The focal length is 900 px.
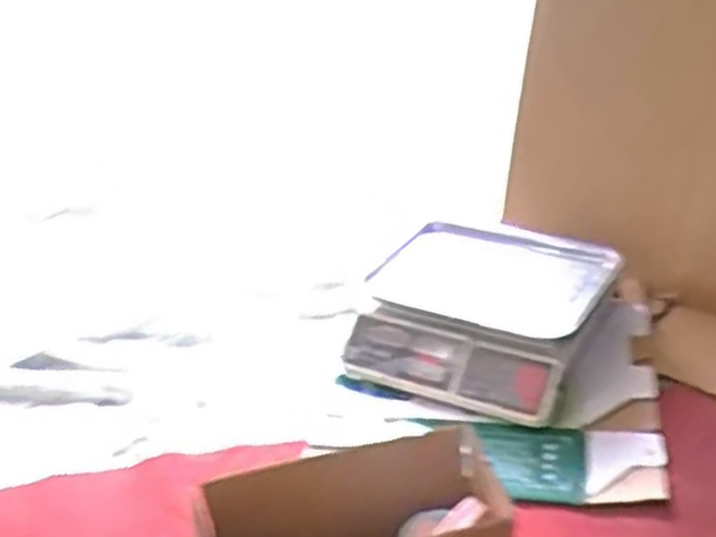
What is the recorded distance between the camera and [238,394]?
1346mm

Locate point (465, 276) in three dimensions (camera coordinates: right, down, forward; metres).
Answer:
(0.166, 0.013, 1.393)

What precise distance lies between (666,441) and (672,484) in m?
0.090

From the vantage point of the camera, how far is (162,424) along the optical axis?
1.312 m

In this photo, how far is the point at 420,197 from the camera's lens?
156.7 cm

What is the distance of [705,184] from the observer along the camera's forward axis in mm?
1429

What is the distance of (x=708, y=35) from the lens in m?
1.353

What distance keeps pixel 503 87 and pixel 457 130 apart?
0.363 ft

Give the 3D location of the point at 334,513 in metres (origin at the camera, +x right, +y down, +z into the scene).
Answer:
(-0.023, 0.242, 0.888)

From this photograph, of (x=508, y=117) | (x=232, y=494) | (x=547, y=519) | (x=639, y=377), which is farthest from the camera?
(x=508, y=117)

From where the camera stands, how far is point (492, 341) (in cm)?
125.4

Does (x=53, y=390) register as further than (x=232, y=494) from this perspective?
Yes

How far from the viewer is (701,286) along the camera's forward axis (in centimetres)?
143.6

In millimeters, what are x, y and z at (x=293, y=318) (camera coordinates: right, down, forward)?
(-99, 78, 1390)

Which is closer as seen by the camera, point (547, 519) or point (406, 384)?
point (547, 519)

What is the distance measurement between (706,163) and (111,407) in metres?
0.997

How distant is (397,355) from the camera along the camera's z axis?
1341 mm

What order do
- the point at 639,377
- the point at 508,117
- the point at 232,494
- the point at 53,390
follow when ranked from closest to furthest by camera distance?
1. the point at 232,494
2. the point at 639,377
3. the point at 53,390
4. the point at 508,117

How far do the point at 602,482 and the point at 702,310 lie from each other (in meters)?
0.452

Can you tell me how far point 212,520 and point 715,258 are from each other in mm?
919

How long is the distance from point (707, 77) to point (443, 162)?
43.5cm

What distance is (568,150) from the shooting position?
158.5 centimetres

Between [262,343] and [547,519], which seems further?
[262,343]
